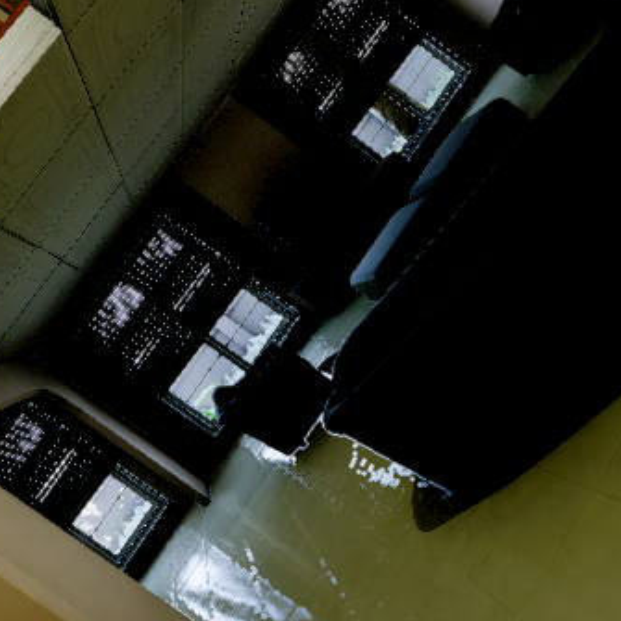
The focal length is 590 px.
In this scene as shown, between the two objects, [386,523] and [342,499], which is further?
[342,499]

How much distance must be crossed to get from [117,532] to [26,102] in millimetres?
12449

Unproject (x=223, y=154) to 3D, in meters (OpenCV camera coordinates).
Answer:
(-1.20, -2.09, 7.73)

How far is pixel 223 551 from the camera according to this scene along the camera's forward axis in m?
5.32

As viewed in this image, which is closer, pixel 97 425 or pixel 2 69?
pixel 2 69

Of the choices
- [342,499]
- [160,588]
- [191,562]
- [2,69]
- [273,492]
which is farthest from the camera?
[160,588]

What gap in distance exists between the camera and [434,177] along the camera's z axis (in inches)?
221

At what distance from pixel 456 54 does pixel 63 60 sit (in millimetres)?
6963

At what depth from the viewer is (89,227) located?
18.8 ft

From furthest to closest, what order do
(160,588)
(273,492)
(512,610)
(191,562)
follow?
1. (160,588)
2. (191,562)
3. (273,492)
4. (512,610)

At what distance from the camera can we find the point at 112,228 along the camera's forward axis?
6.71 metres

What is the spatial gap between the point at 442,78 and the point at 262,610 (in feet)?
47.3

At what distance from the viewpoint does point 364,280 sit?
5607mm

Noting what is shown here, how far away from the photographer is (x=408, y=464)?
8.53 feet

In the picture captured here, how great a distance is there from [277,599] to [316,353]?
358 cm

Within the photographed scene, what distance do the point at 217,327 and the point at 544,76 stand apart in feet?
30.7

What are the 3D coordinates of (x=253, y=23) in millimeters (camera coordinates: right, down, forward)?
(-670, -3210, 6423)

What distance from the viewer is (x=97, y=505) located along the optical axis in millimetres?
13303

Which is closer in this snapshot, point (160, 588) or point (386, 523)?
point (386, 523)

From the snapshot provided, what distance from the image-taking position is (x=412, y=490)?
3221mm

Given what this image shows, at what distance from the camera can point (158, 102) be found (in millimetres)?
5075

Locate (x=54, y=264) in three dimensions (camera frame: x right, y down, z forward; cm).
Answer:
(-247, -45, 541)

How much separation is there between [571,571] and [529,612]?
0.65 ft
